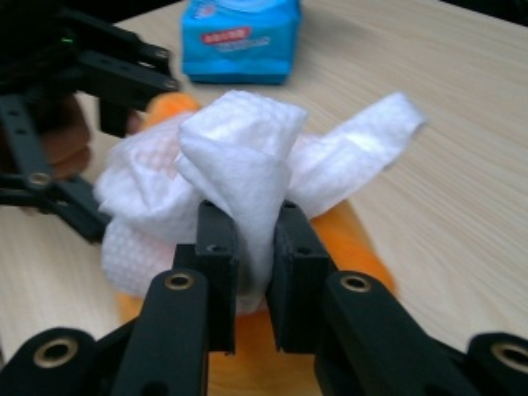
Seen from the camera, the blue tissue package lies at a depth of 348 millimetres.
